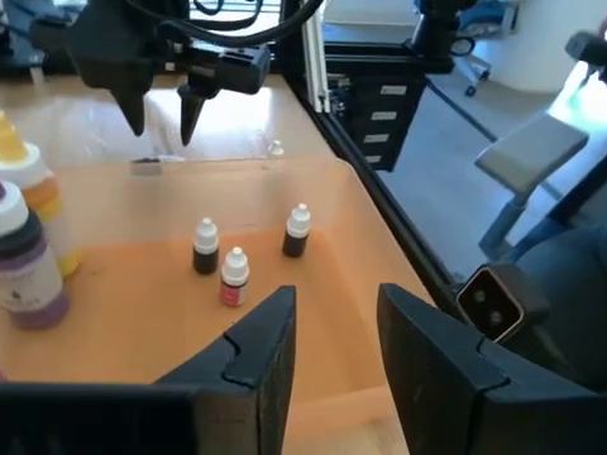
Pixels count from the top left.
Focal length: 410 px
- At what distance from the camera does the spot at column 292, row 73 appear? Answer in mm. Roughly is fine. Reply in plain English.
- Roughly 560 mm from the viewpoint.
- At what distance from the camera does the spot at column 560, row 359 appear? Answer in mm. Roughly is fine. Reply in plain English.
- Roughly 253 mm from the viewpoint.
- At what distance from the camera does the spot at column 439, row 53 appear? Answer in mm. Roughly is fine. Reply in plain English.
- Roughly 624 mm from the viewpoint.
